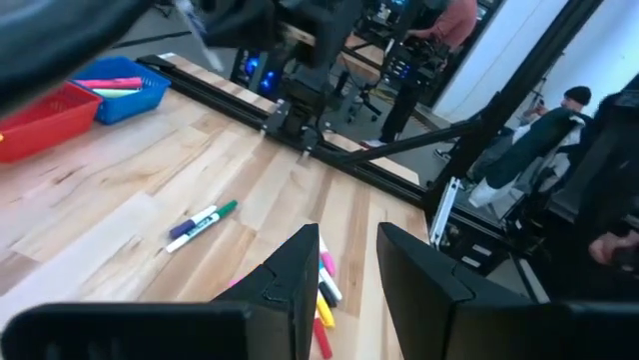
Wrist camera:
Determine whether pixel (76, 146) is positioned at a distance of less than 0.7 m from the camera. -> Yep
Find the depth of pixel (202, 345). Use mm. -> 36 mm
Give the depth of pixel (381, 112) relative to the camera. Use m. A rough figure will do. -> 3.68 m
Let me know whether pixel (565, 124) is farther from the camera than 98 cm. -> Yep
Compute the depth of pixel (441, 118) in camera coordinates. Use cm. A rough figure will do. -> 482 cm
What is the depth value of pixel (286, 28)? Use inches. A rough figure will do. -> 14 in
